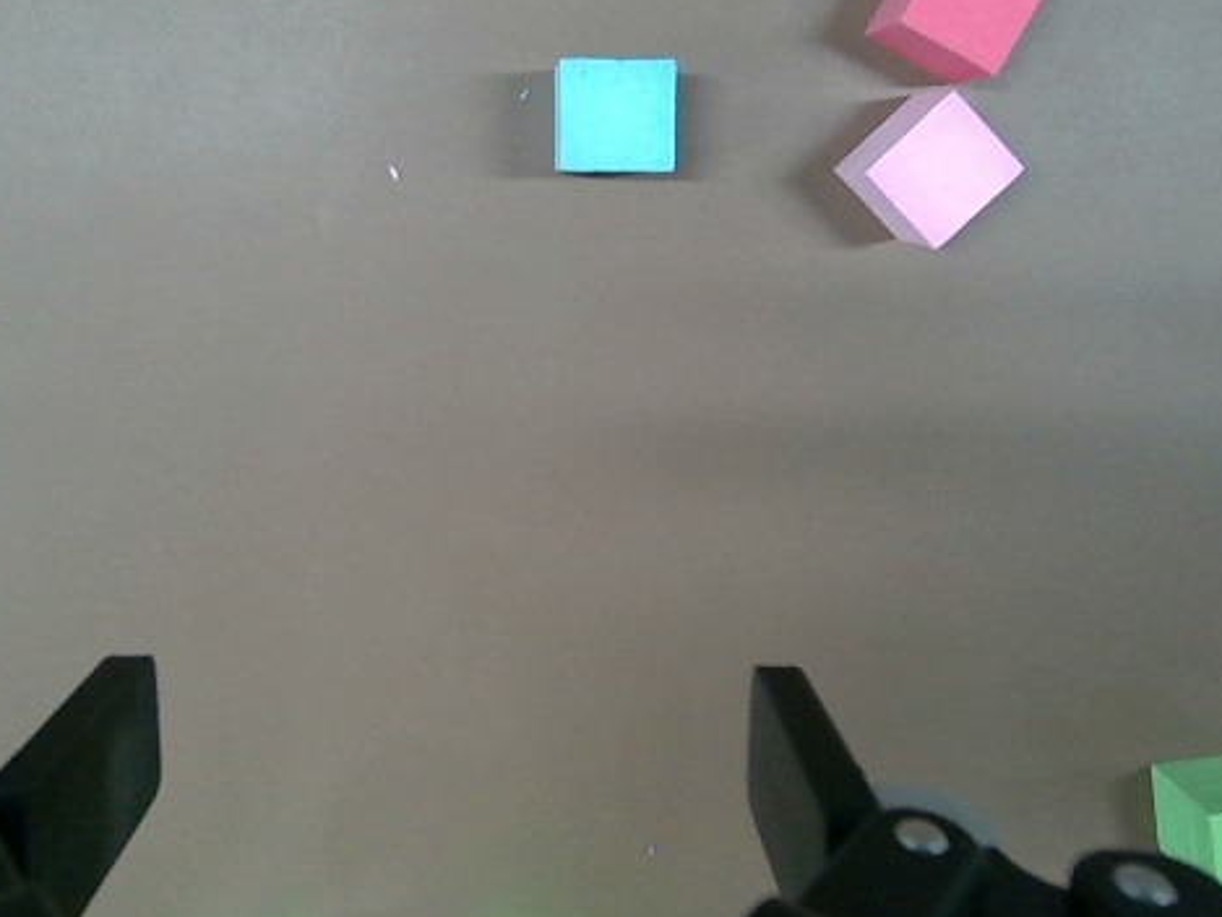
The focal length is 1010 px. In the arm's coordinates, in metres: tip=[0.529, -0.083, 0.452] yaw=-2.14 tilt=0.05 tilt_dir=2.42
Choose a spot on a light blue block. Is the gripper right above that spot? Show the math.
Light blue block: pixel (618, 102)
Going straight down, the gripper lands at: (508, 331)
Error right in the picture: about 0.061 m
Error up in the picture: about 0.131 m
Picture right, in the arm's axes = (cos(yaw), sin(yaw)) = (cos(-2.14), sin(-2.14)) = (-0.539, -0.842)
Picture up, in the arm's axes = (-sin(yaw), cos(yaw)) = (0.842, -0.539)
Move = error right * picture right + error up * picture up = 0.061 * (-0.539, -0.842) + 0.131 * (0.842, -0.539) = (0.077, -0.122) m
Target = tip + move = (0.529, -0.083) + (0.077, -0.122) = (0.606, -0.205) m
Length of the move = sqrt(0.077^2 + (-0.122)^2) = 0.144 m
Lined up (within 0.02 m)? 0.144 >= 0.02, so no
